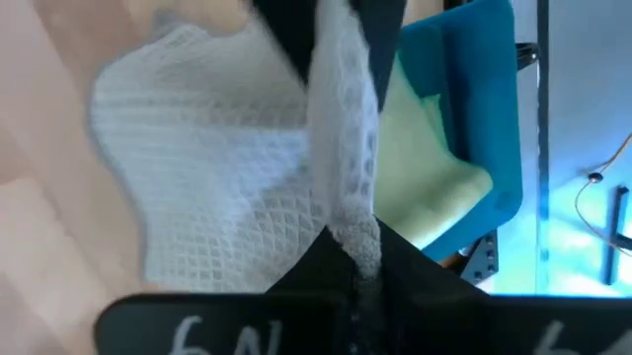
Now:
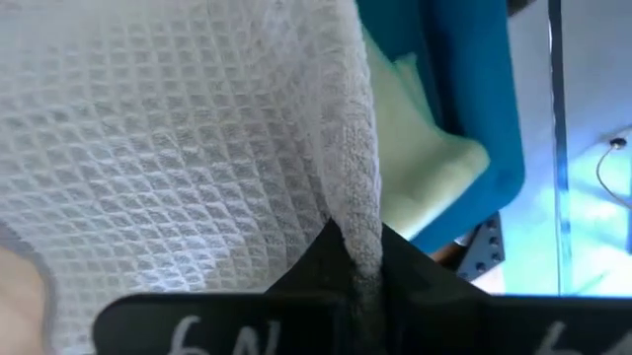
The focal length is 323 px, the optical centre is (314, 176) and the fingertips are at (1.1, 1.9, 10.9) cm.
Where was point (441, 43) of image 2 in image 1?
[461, 88]
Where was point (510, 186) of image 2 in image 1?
[509, 207]
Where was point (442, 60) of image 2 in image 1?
[460, 101]
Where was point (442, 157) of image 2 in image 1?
[455, 178]
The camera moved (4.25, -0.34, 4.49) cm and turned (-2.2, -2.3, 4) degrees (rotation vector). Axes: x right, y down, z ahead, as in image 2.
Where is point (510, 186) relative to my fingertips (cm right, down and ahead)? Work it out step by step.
Match in image 1: (509, 207)
Lens distortion: small
Without the rotation = (509, 207) rotated by (2.2, 2.3, -4) degrees = (528, 181)
Disparity in x = 528 - 510 = 18 px
Pixels from centre = 528 - 314 = 214 px
Depth = (focal length · move right - pixels from centre · move ahead) / disparity = (323 · 4.25 - 214 · 4.49) / 18 = (1372.75 - 960.86) / 18 = 411.89 / 18 = 22.9 cm
Right of the camera = (x - centre x) · depth / focal length = (510 - 314) · 22.9 / 323 = 13.9 cm
Down from the camera = (y - centre y) · depth / focal length = (186 - 176) · 22.9 / 323 = 0.7 cm
From the fingertips = (right, down, depth) - fingertips = (13.9, 0.7, 22.9) - (1.1, 1.9, 10.9) = (12.8, -1.2, 12.0) cm
Would the fingertips close on that exact spot? no
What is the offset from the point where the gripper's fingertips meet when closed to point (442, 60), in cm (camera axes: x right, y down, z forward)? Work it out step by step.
Match in image 1: (460, 101)
Lens distortion: small
Without the rotation = (460, 101) rotated by (2.2, 2.3, -4) degrees = (471, 75)
Disparity in x = 471 - 442 = 29 px
Pixels from centre = 471 - 314 = 157 px
Depth = (focal length · move right - pixels from centre · move ahead) / disparity = (323 · 4.25 - 157 · 4.49) / 29 = (1372.75 - 704.93) / 29 = 667.82 / 29 = 23.0 cm
Right of the camera = (x - centre x) · depth / focal length = (442 - 314) · 23.0 / 323 = 9.1 cm
Down from the camera = (y - centre y) · depth / focal length = (60 - 176) · 23.0 / 323 = -8.3 cm
From the fingertips = (right, down, depth) - fingertips = (9.1, -8.3, 23.0) - (1.1, 1.9, 10.9) = (8.0, -10.2, 12.1) cm
Would the fingertips close on that exact spot? no
